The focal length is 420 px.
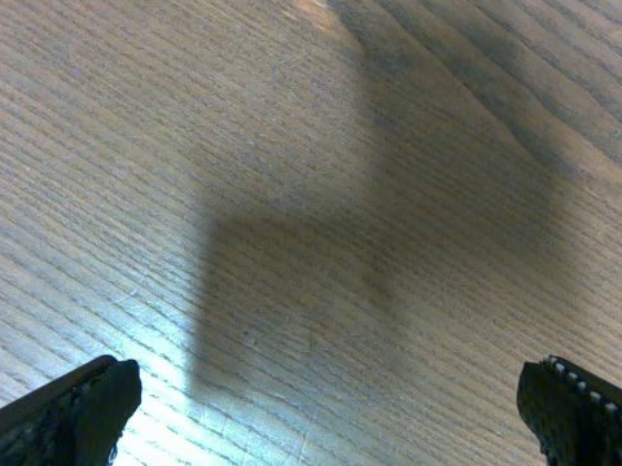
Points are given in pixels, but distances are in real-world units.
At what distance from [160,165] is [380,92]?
88 millimetres

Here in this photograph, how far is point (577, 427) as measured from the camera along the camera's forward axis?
78 mm

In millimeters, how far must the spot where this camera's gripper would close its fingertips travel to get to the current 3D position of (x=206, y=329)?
74

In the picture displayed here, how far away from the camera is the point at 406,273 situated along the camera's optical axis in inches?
6.28

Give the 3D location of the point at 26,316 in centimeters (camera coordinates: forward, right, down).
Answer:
(15.3, -10.1, 3.0)

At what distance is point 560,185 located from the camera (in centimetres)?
16.4

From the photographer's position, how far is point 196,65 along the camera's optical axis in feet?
0.527

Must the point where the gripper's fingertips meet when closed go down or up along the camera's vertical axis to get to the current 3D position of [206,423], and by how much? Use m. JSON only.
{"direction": "down", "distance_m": 0.035}

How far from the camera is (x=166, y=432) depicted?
153 millimetres

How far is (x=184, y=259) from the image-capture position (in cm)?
15.7

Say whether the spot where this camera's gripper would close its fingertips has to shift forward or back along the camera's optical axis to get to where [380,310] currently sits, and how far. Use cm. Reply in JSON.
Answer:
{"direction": "forward", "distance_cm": 6.3}

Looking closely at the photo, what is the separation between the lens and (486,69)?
166mm

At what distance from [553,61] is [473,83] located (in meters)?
0.036

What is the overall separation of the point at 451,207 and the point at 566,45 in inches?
3.35

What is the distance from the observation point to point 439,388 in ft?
0.518

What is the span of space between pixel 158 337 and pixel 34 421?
3.42 inches

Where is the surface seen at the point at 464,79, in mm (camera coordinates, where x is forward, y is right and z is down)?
(165, 61, -61)

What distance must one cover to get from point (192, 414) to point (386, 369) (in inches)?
2.87

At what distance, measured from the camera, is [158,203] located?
15.7 cm

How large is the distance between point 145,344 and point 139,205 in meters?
0.051

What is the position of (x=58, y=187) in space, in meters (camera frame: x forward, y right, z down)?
(0.156, -0.091, -0.017)

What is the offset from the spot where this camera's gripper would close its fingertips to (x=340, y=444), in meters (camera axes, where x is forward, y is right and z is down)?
(0.060, 0.007, 0.045)
